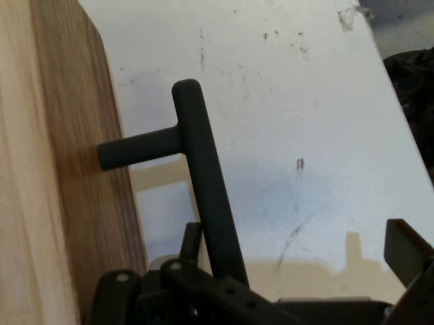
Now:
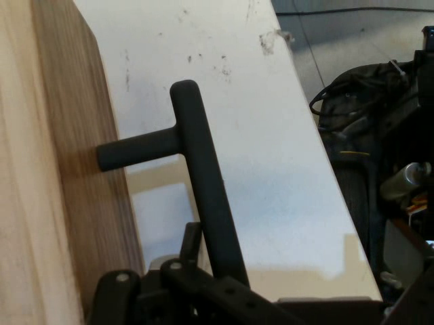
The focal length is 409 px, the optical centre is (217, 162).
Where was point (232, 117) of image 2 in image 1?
[311, 95]
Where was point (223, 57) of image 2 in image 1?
[300, 34]
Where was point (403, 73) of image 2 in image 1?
out of view
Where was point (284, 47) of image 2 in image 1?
[364, 23]
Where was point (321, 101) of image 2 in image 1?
hidden
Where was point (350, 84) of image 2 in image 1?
[392, 71]
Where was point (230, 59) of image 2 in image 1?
[307, 36]
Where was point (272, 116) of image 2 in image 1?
[353, 94]
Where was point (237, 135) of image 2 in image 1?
[316, 113]
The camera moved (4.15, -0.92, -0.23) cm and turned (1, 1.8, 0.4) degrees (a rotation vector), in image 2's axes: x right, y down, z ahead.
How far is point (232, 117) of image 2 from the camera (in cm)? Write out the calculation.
Match in image 1: (311, 95)
Lens distortion: small
With the camera's turn undone = (311, 95) rotated by (-1, -1.8, -0.4) degrees = (297, 102)
Disparity in x = 297 - 232 = 65 px
Pixels from centre = 297 - 217 = 80 px
Depth = (focal length * move right - pixels from centre * move ahead) / disparity = (409 * 4.15 - 80 * (-0.23)) / 65 = (1697.35 - (-18.4)) / 65 = 1715.75 / 65 = 26.4 cm
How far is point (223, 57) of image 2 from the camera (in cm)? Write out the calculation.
Match in image 1: (300, 34)
Lens distortion: small
With the camera's turn undone = (300, 34) rotated by (-1, -1.8, -0.4) degrees = (285, 42)
Disparity in x = 285 - 223 = 62 px
Pixels from centre = 285 - 217 = 68 px
Depth = (focal length * move right - pixels from centre * move ahead) / disparity = (409 * 4.15 - 68 * (-0.23)) / 62 = (1697.35 - (-15.64)) / 62 = 1712.99 / 62 = 27.6 cm
